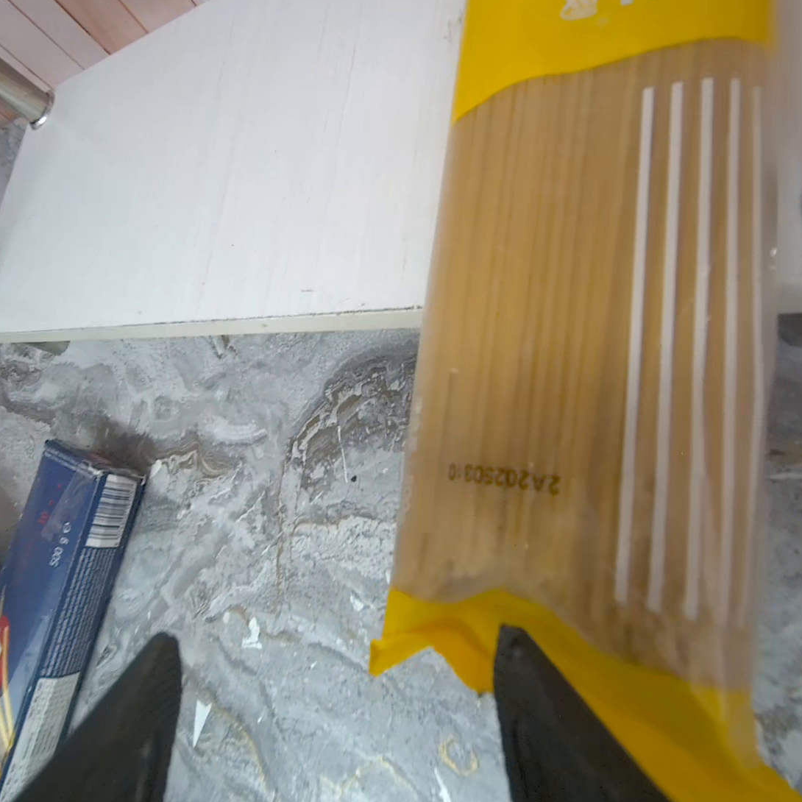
If this photo were printed on thin paper and viewed from the back against a light, which side would the yellow PASTATIME bag near column 587, row 500 be on, left or right?
Left
Would the spaghetti box near column 72, row 530 appear on the right or left if this photo were shown unmirrored?
Left
